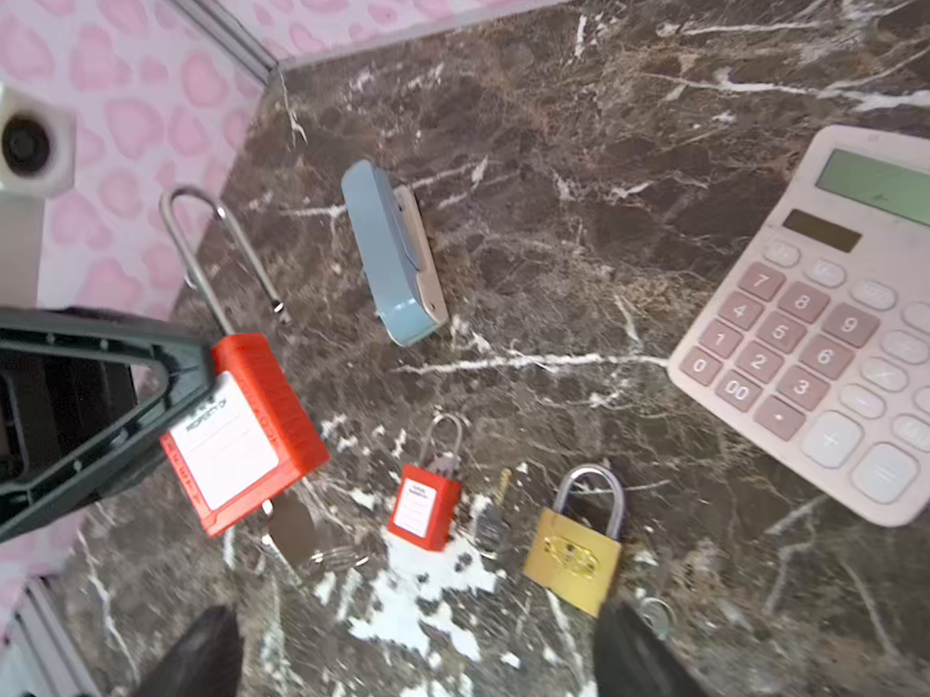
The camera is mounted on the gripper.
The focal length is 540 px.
If two balls were rolled at equal speed straight from the camera, one to the red padlock at x=428, y=493 and one to the pink calculator, which object would be hit later, the red padlock at x=428, y=493 or the pink calculator?
The red padlock.
Which direction, right or left, would a camera pan that heads away from the pink calculator?
Left.
To make the pink calculator bump the red padlock at x=428, y=493 by a sideways shove, should the shove go rightward or leftward, as the camera sees it?
Leftward.
If the red padlock at x=428, y=493 and the brass padlock at x=572, y=560 were swept leftward together in the camera's view, which of the red padlock at x=428, y=493 or the brass padlock at x=572, y=560 would be at the back, liable to be bumped from behind?
The brass padlock.
